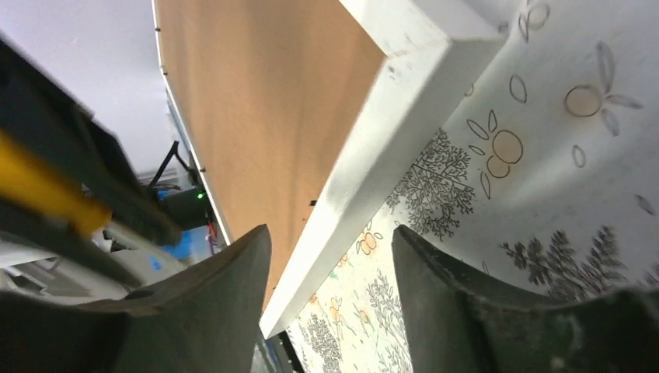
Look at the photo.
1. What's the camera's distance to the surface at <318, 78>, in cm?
roughly 15.5 cm
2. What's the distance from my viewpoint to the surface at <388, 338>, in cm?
roughly 19.4 cm
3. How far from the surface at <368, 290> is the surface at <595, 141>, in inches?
roughly 5.6 in
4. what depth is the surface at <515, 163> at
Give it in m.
roughly 0.106 m
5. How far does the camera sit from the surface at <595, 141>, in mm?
roughly 87 mm
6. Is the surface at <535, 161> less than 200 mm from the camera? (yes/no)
yes
